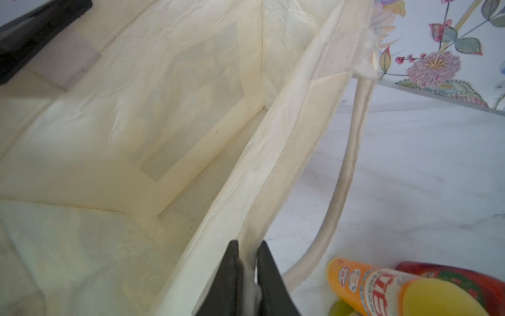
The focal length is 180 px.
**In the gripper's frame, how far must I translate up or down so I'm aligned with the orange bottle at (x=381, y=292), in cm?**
The TCP, moving up or down in gripper coordinates to center on the orange bottle at (x=381, y=292), needs to go 8.8 centimetres down.

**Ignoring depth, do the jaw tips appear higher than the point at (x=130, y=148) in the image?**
No.

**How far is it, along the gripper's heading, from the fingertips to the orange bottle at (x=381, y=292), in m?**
The remaining forward travel before the fingers are even with the orange bottle at (x=381, y=292) is 0.028 metres.

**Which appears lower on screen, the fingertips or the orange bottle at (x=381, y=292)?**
The orange bottle at (x=381, y=292) is lower in the camera image.

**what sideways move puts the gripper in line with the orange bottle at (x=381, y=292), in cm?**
Relative to the jaws, the side-to-side position of the orange bottle at (x=381, y=292) is 12.0 centimetres right.

